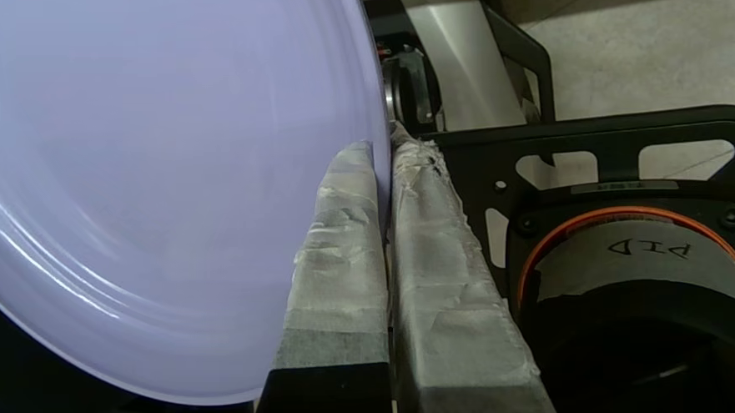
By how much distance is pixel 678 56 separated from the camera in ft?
2.424

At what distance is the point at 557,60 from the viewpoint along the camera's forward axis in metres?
0.791

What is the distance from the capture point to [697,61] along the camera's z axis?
734 mm

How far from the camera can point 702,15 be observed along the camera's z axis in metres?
0.705
